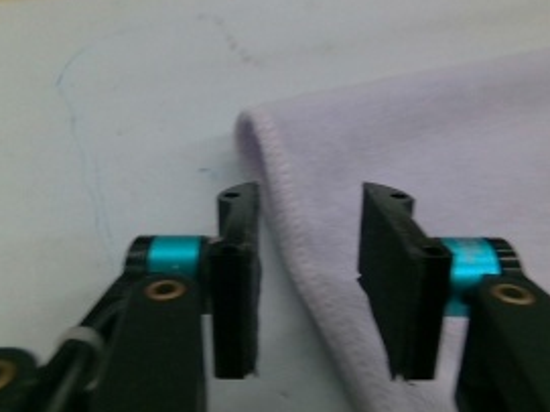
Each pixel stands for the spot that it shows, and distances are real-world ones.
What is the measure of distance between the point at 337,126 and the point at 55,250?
0.098 meters

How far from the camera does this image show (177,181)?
0.472ft

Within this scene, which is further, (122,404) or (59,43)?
(59,43)

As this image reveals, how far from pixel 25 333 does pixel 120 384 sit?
7.6 centimetres

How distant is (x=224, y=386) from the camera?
4.33 inches

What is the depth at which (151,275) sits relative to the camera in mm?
79

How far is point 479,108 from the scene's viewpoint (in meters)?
0.185

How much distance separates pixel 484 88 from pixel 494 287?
0.143 meters

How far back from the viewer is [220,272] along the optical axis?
0.242ft

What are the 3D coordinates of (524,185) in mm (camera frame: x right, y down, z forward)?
(92, -7, 162)

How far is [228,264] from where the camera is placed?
73mm

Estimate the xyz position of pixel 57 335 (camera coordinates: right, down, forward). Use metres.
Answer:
(-0.056, 0.033, 0.112)

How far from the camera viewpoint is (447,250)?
0.076 meters

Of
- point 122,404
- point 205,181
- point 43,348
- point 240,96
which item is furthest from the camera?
point 240,96

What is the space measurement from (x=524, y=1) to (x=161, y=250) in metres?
0.259

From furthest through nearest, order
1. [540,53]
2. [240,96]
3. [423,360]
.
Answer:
[540,53] > [240,96] > [423,360]

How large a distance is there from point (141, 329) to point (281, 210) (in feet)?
0.214

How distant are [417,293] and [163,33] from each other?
0.160 meters

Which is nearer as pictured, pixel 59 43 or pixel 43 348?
pixel 43 348

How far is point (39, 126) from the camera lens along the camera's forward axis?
0.150 meters

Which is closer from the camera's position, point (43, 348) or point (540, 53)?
point (43, 348)

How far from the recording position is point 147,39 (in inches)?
7.23

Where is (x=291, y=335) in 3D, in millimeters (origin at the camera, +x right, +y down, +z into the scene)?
(4, 34, 115)
